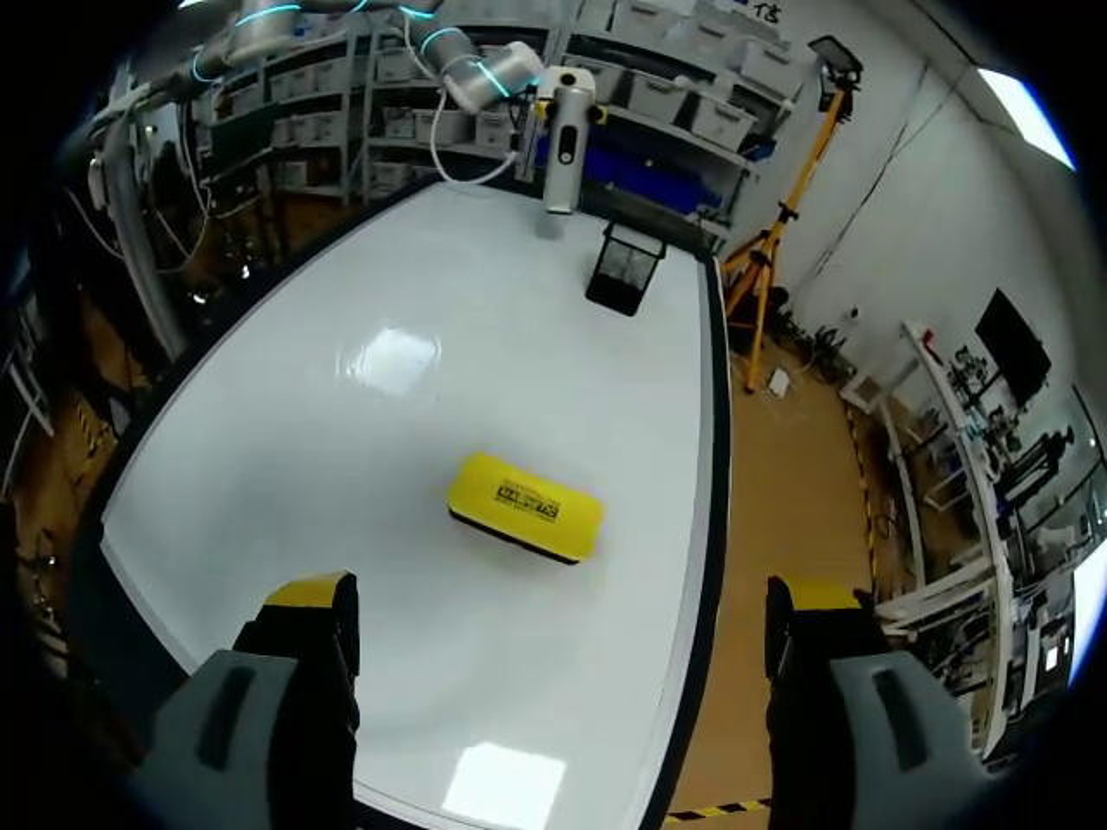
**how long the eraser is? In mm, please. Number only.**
112

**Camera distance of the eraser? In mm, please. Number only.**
257

